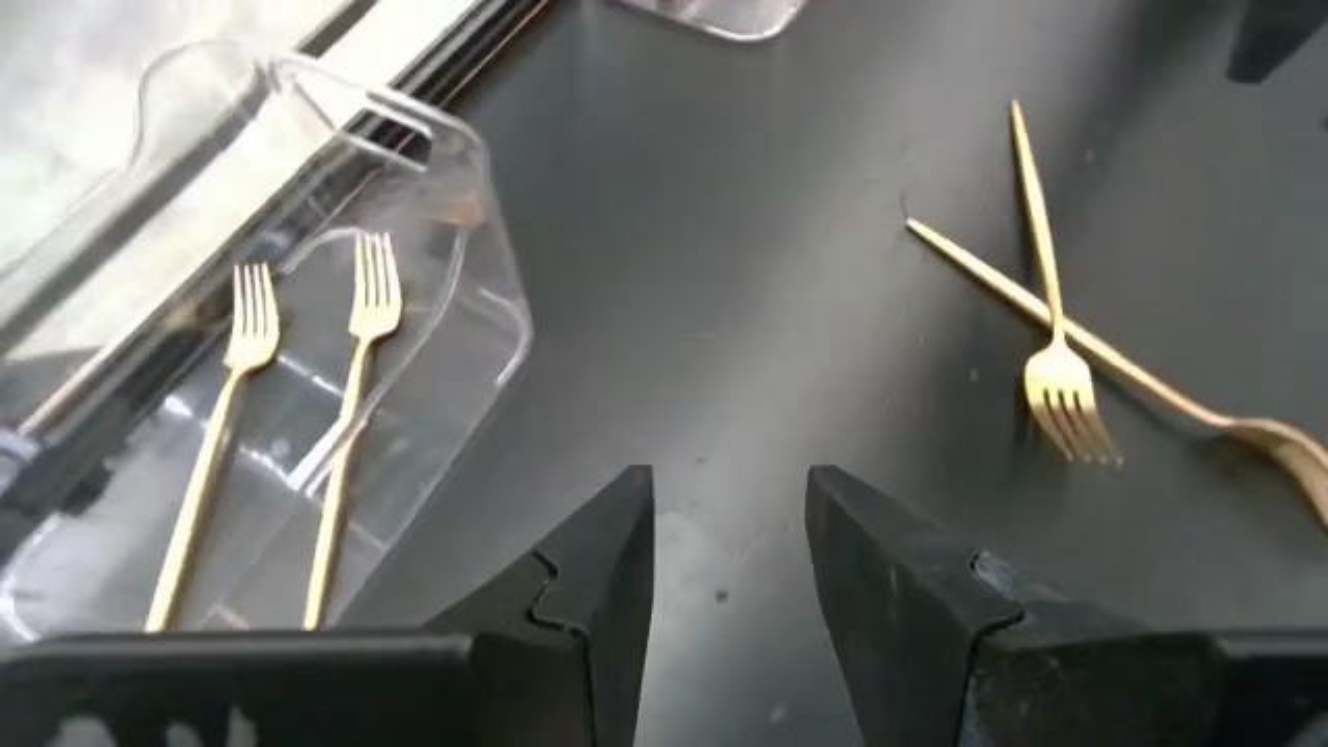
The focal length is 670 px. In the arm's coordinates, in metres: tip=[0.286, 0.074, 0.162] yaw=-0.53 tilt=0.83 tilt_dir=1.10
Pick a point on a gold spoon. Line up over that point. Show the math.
Gold spoon: at (1283, 443)
Where the gripper would land: (726, 632)
Error right in the picture ≈ 0.221 m
Error up in the picture ≈ 0.066 m
Picture right, in the arm's axes = (cos(yaw), sin(yaw)) = (cos(-0.53), sin(-0.53)) = (0.863, -0.506)
Picture up, in the arm's axes = (-sin(yaw), cos(yaw)) = (0.506, 0.863)
Move = error right × picture right + error up × picture up = 0.221 × (0.863, -0.506) + 0.066 × (0.506, 0.863) = (0.224, -0.055) m
New position = tip + move = (0.286, 0.074) + (0.224, -0.055) = (0.510, 0.019) m
Distance to move = √(0.224² + (-0.055)²) = 0.231 m
Lined up before the move (within 0.02 m)? 0.231 ≥ 0.02, so no
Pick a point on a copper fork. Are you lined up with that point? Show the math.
Copper fork: at (376, 312)
Where the gripper would land: (726, 632)
Error right in the picture ≈ -0.167 m
Error up in the picture ≈ 0.150 m
Picture right, in the arm's axes = (cos(yaw), sin(yaw)) = (cos(-0.53), sin(-0.53)) = (0.863, -0.506)
Picture up, in the arm's axes = (-sin(yaw), cos(yaw)) = (0.506, 0.863)
Move = error right × picture right + error up × picture up = -0.167 × (0.863, -0.506) + 0.150 × (0.506, 0.863) = (-0.068, 0.214) m
New position = tip + move = (0.286, 0.074) + (-0.068, 0.214) = (0.218, 0.288) m
Distance to move = √((-0.068)² + 0.214²) = 0.225 m
Lined up (within 0.02 m)? 0.225 ≥ 0.02, so no
